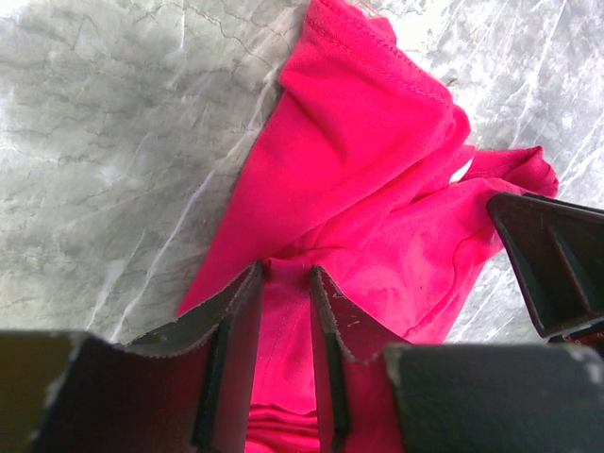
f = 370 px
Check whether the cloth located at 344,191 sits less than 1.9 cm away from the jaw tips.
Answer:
no
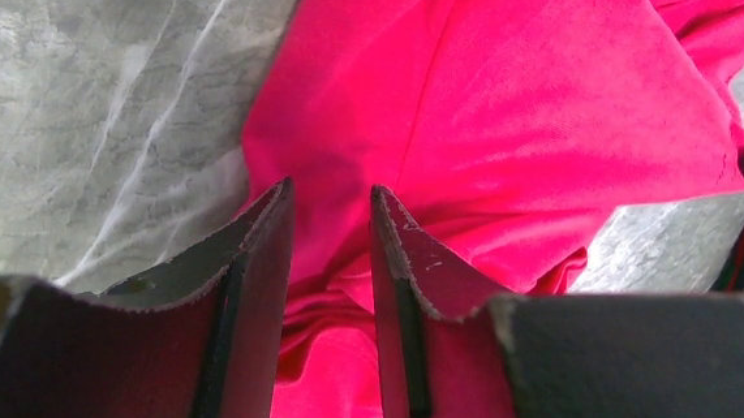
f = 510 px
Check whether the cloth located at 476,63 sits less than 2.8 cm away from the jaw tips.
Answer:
no
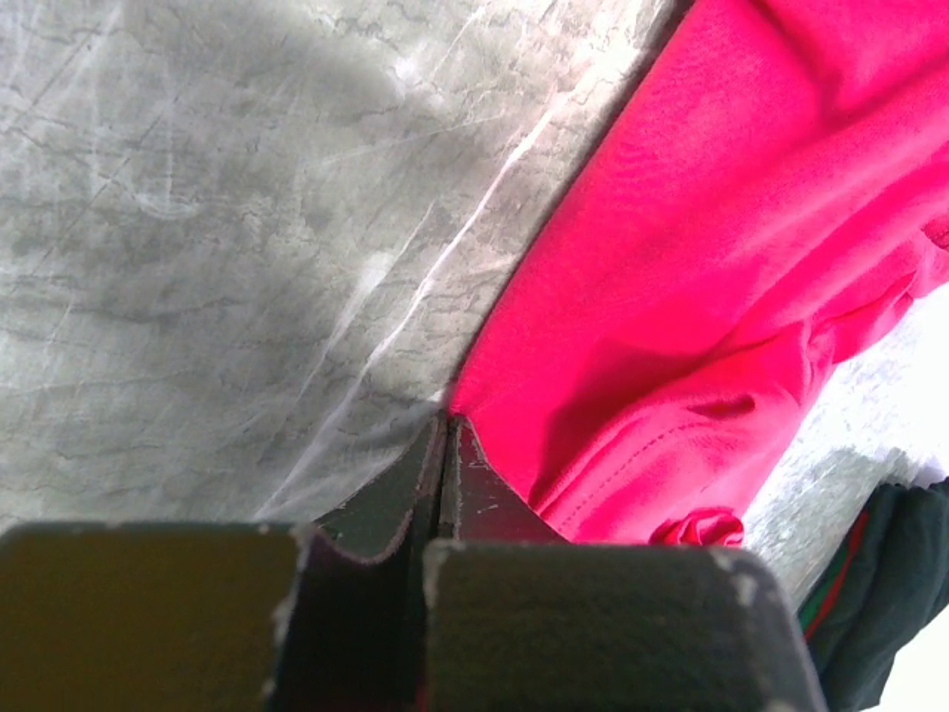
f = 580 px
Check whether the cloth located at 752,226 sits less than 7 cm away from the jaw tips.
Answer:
no
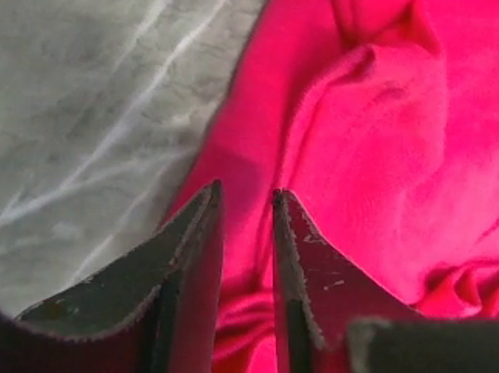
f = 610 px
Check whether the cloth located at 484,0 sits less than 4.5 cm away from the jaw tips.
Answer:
no
